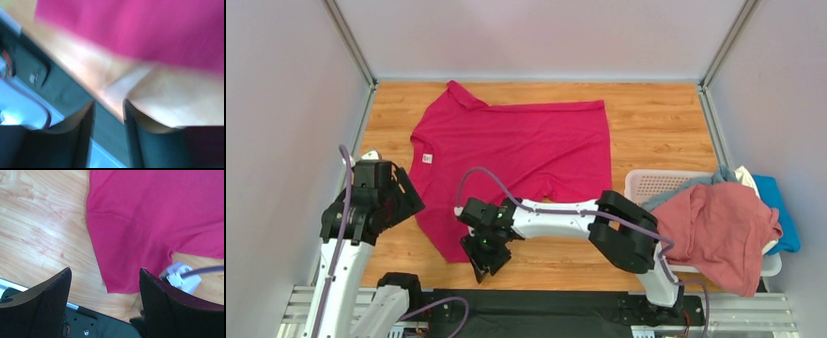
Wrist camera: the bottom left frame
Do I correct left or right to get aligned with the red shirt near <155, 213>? right
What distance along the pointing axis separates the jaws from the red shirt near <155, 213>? ~185 mm
